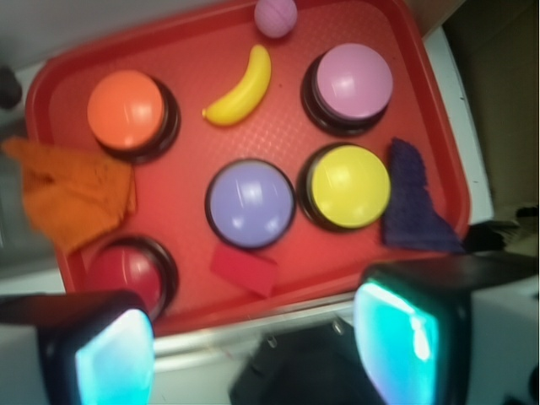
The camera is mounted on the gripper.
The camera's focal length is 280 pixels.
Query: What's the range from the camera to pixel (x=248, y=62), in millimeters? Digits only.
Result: 280
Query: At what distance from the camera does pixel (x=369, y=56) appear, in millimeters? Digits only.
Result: 246
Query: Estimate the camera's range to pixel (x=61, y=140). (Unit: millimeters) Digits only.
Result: 277
